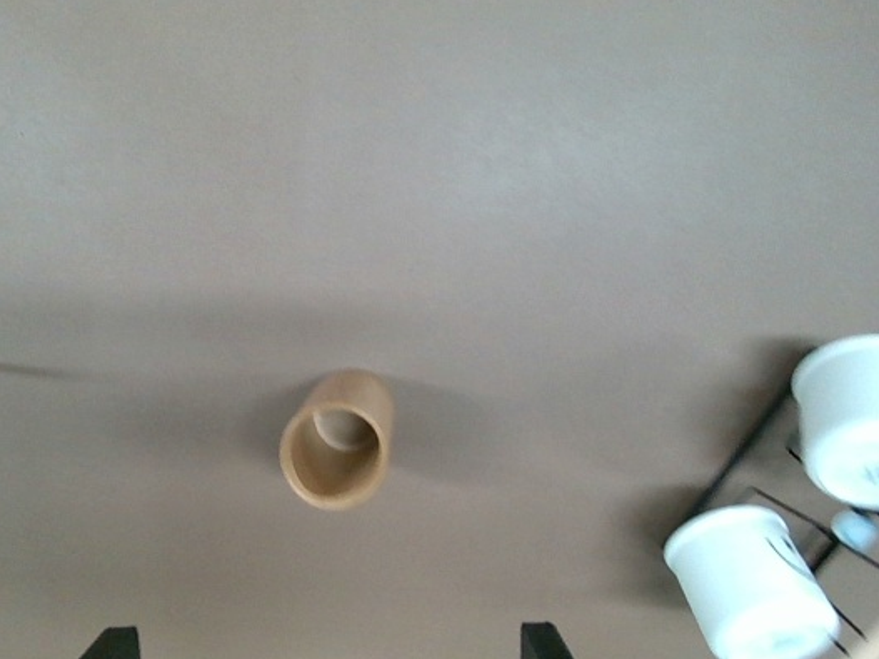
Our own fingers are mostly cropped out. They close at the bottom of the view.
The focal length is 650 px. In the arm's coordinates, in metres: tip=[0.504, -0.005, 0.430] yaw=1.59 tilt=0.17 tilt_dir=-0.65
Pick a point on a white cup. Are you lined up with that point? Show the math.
White cup: at (763, 611)
Going straight down, the gripper lands at: (408, 346)
Error right in the image: about 0.250 m
Error up in the image: about -0.156 m
Image right, in the arm's axes = (cos(yaw), sin(yaw)) = (cos(1.59), sin(1.59)) = (-0.019, 1.000)
Image up, in the arm's axes = (-sin(yaw), cos(yaw)) = (-1.000, -0.019)
Move = error right * image right + error up * image up = 0.250 * (-0.019, 1.000) + (-0.156) * (-1.000, -0.019) = (0.151, 0.253) m
Target = tip + move = (0.504, -0.005) + (0.151, 0.253) = (0.655, 0.248) m
Distance to move = sqrt(0.151^2 + 0.253^2) = 0.295 m
Lined up (within 0.02 m)? 0.295 >= 0.02, so no
